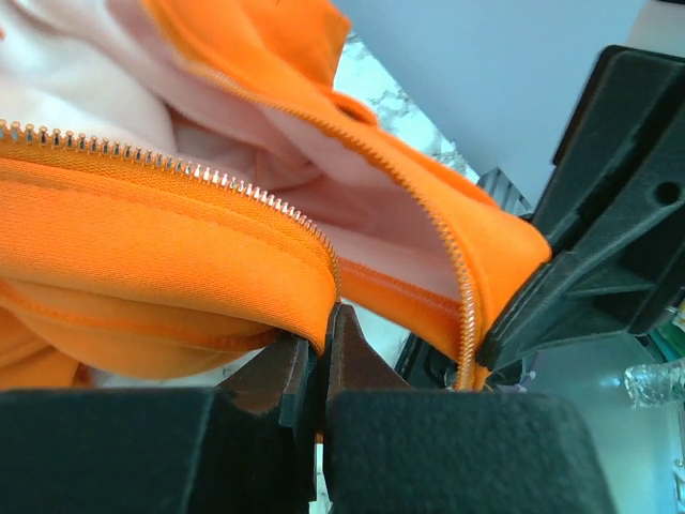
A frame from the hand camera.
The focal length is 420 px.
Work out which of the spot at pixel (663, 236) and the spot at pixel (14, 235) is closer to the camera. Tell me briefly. The spot at pixel (14, 235).
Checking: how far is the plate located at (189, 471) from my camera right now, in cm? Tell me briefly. The camera can't see the plate from here.
